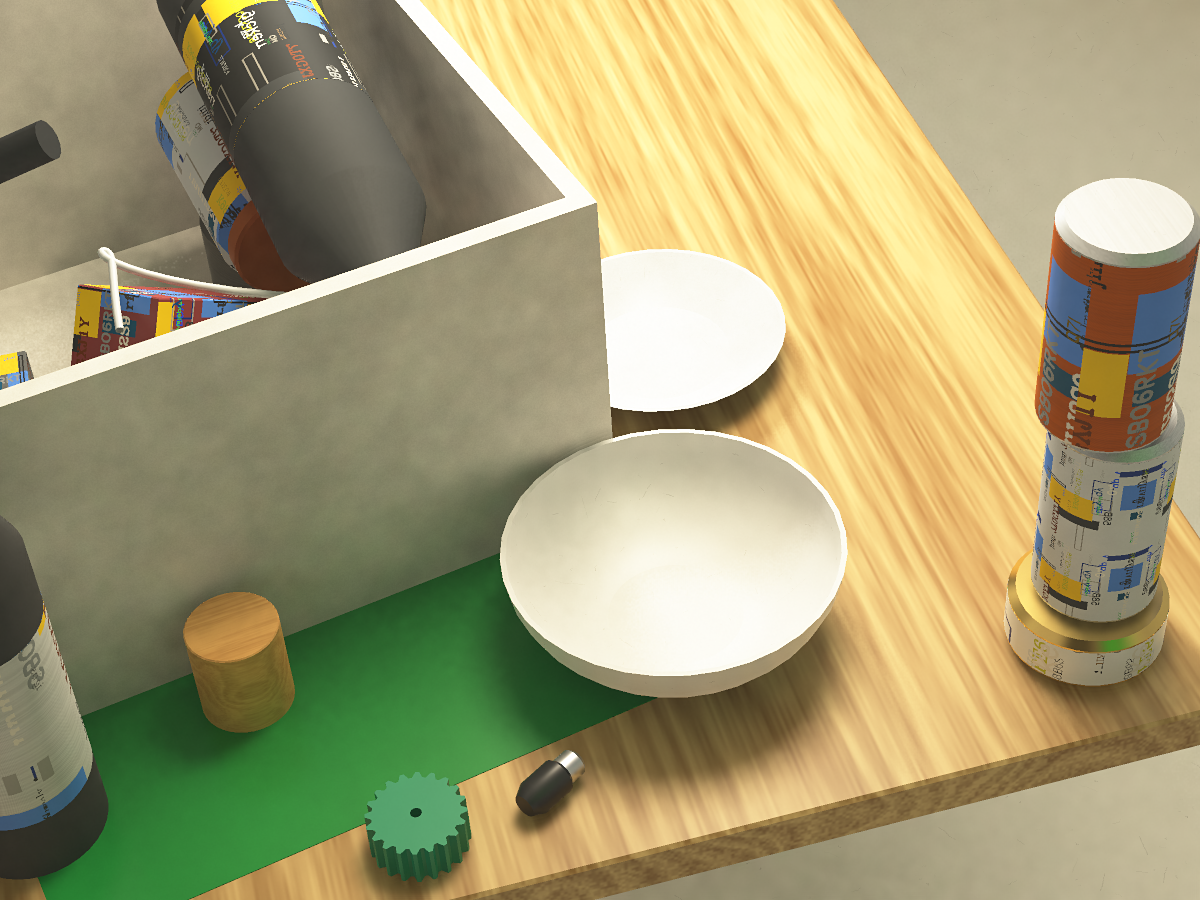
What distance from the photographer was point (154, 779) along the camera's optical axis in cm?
114.2

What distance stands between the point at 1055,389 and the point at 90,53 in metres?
0.67

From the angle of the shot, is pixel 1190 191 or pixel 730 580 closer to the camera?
pixel 730 580

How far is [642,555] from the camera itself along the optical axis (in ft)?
4.05

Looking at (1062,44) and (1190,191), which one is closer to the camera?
(1190,191)

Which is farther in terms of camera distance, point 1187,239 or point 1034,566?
point 1034,566

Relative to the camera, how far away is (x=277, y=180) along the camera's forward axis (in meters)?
1.20

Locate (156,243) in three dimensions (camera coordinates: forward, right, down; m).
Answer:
(1.484, -0.302, -0.141)

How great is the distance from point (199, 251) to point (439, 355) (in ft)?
1.29

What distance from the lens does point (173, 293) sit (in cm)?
121.6

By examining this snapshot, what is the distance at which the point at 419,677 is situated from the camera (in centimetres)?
118.4

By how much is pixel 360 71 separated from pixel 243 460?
383mm

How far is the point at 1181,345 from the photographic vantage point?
3.379ft

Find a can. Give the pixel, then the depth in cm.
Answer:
[1115,314], 99.5 cm

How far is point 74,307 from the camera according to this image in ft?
4.71

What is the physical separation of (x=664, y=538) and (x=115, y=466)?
1.056 ft

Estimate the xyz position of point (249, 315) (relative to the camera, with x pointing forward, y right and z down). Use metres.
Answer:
(1.072, -0.172, -0.066)

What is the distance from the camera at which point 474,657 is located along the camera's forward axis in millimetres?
1193
